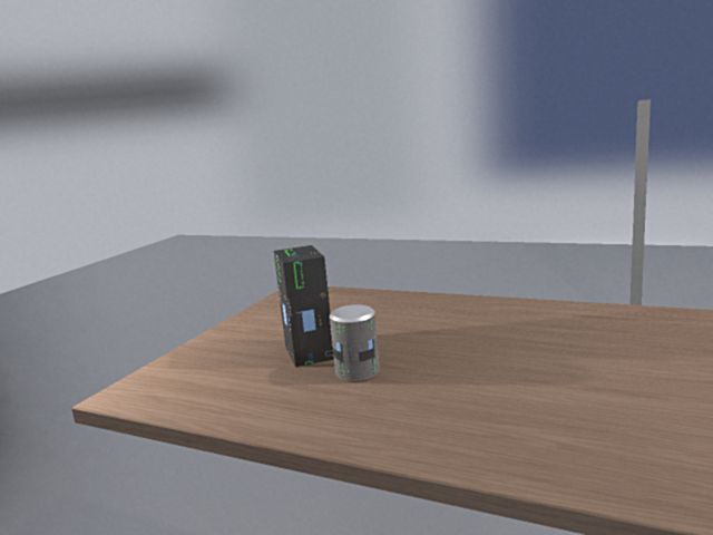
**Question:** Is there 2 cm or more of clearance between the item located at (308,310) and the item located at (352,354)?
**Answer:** yes

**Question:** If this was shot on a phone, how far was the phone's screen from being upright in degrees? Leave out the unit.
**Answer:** 15

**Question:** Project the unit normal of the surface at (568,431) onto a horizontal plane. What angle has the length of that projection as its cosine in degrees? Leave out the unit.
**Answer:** 90

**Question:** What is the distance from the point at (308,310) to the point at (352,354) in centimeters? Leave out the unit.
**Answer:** 13

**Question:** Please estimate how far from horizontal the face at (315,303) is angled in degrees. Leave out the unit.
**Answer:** 90

